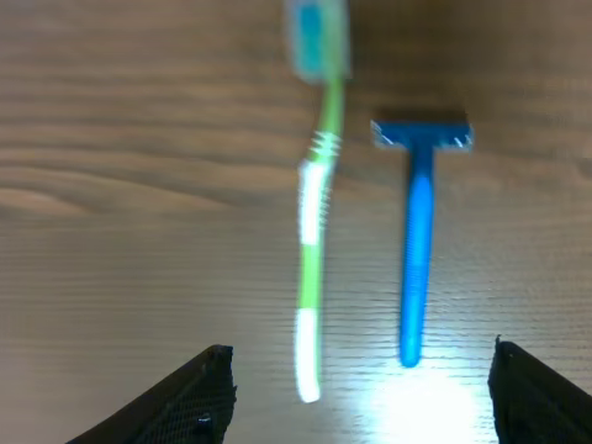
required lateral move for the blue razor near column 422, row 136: right
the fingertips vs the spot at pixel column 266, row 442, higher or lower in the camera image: higher
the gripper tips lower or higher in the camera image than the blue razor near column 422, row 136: lower
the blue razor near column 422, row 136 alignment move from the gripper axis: right 3 cm; up 3 cm
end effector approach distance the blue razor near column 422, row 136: 10 cm
